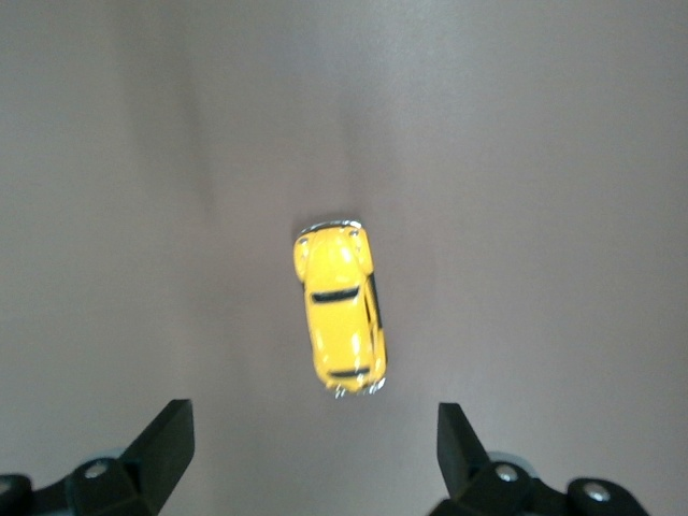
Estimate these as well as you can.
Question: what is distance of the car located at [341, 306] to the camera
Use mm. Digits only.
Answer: 240

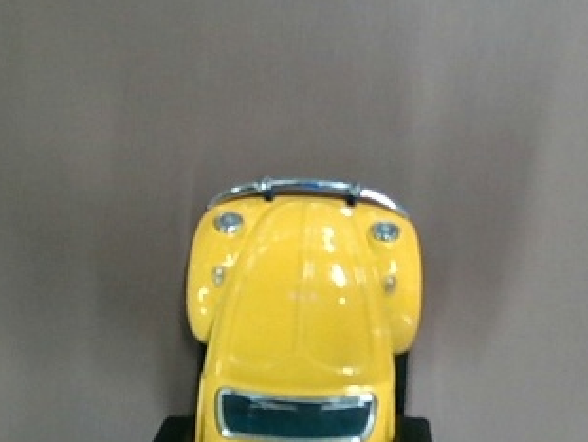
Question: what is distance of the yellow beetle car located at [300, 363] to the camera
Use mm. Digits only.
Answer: 138

